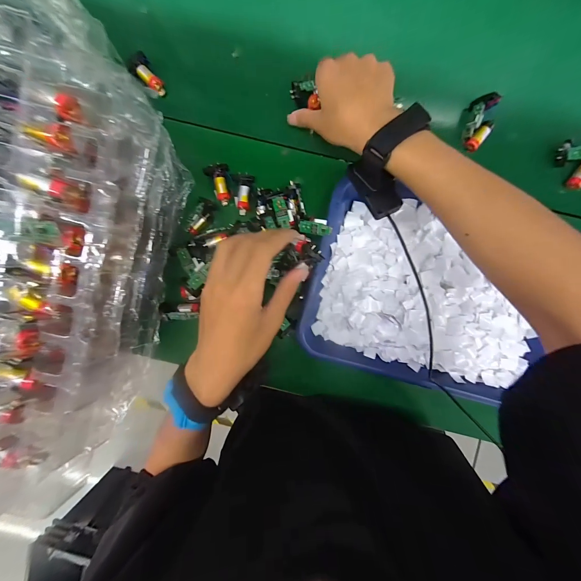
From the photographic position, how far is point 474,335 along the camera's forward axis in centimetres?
35.4

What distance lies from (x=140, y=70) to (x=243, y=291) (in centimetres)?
35.4

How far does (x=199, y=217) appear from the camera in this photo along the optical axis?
1.158 ft

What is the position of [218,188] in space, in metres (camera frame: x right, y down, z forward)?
(-0.096, -0.136, 0.351)

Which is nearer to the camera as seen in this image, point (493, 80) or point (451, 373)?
point (451, 373)

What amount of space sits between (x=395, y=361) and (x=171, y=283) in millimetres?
340

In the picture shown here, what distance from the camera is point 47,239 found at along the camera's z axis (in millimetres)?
171

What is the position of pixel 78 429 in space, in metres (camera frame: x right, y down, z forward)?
(-0.200, 0.131, 0.247)

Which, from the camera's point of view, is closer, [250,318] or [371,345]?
[250,318]

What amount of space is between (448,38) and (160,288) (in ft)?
2.548

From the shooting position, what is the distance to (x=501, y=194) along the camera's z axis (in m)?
0.205

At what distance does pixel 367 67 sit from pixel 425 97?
1.763 feet

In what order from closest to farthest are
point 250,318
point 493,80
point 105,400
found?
1. point 250,318
2. point 105,400
3. point 493,80

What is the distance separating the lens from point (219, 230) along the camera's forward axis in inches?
14.41

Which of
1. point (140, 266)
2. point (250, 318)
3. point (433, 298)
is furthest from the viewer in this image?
point (433, 298)

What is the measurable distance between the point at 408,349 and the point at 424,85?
0.677 m

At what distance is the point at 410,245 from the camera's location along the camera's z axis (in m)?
0.356

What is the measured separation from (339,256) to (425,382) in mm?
205

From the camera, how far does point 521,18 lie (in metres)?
0.479

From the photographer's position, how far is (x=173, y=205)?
0.350 meters

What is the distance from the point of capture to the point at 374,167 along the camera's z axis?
25.1 cm

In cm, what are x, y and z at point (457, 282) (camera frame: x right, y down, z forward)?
(22.1, -1.1, 34.9)
